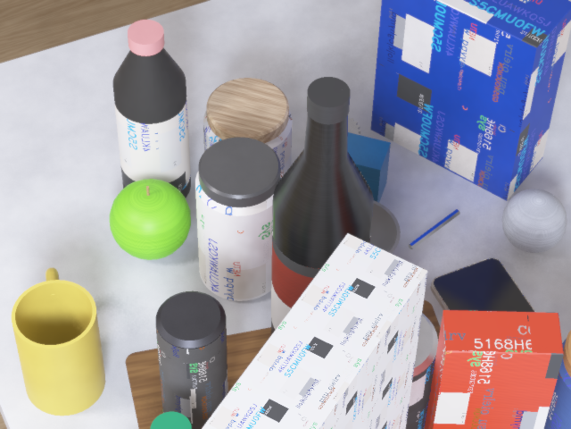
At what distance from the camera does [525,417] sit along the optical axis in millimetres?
1141

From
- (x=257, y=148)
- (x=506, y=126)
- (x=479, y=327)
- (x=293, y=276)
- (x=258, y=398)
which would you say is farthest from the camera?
(x=506, y=126)

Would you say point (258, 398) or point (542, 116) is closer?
point (258, 398)

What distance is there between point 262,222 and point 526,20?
27.8 cm

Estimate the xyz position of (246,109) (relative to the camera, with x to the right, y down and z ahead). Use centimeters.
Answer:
(-3.4, -9.2, 132.8)

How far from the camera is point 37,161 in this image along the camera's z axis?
4.638ft

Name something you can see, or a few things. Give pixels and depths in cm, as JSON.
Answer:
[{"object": "can", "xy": [192, 355], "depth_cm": 112.8}]

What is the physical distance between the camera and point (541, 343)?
1.082 meters

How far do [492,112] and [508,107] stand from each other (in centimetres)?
1.9

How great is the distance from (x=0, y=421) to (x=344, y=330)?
4.048 feet

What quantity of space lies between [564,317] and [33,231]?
47.5cm

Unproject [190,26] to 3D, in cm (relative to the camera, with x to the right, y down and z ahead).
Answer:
(-9.6, -19.0, 153.5)

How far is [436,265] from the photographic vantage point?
1341 millimetres

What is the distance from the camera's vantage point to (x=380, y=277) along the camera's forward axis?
95.4cm

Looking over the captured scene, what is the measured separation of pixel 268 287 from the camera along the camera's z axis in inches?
51.41

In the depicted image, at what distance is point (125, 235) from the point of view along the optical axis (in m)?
1.301

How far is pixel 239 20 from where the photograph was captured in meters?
1.542

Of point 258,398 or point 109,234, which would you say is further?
point 109,234
